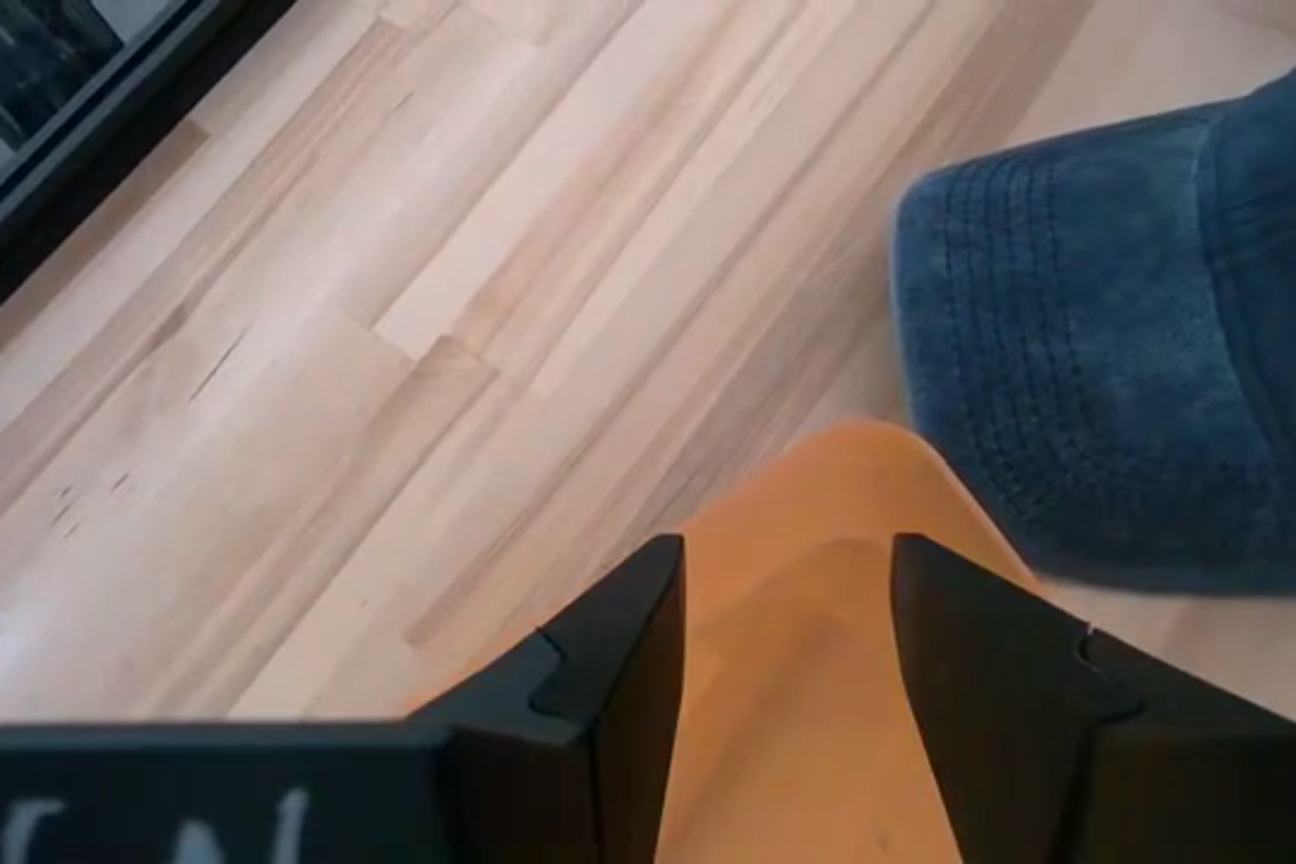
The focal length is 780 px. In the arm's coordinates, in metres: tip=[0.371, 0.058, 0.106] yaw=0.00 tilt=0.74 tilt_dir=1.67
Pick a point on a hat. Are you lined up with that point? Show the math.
Hat: at (1186, 277)
Going straight down, the gripper lands at: (799, 665)
Error right in the picture ≈ 0.095 m
Error up in the picture ≈ 0.081 m
Picture right, in the arm's axes = (cos(yaw), sin(yaw)) = (cos(0.00), sin(0.00)) = (1.000, 0.000)
Picture up, in the arm's axes = (-sin(yaw), cos(yaw)) = (0.000, 1.000)
Move = error right × picture right + error up × picture up = 0.095 × (1.000, 0.000) + 0.081 × (0.000, 1.000) = (0.095, 0.081) m
Goal = tip + move = (0.371, 0.058) + (0.095, 0.081) = (0.466, 0.139) m
Distance to move = √(0.095² + 0.081²) = 0.125 m
Lined up (within 0.02 m)? 0.125 ≥ 0.02, so no
